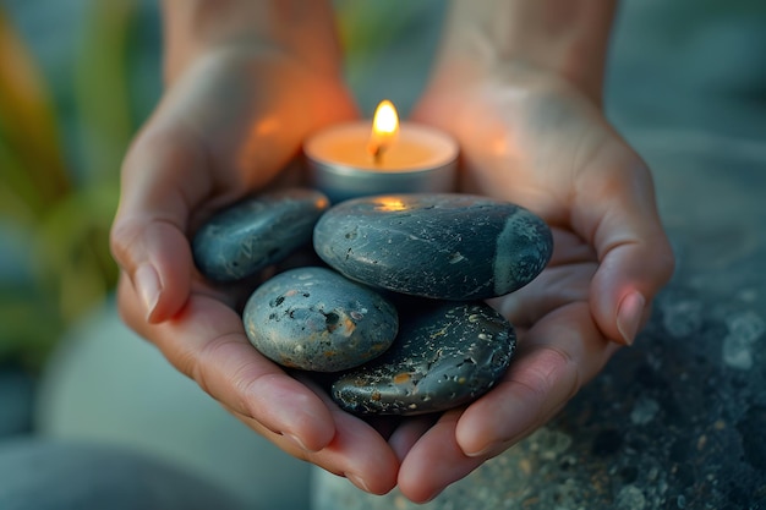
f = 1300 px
The distance separating the flat oval stone at [436, 245] and pixel [448, 413] is roughly 1.5 inches.
Of the lit tealight candle and the stack of smooth stones, the lower depth value goes to the stack of smooth stones.
From where the picture was taken, the flat oval stone at [436, 245] is about 11.2 inches away.
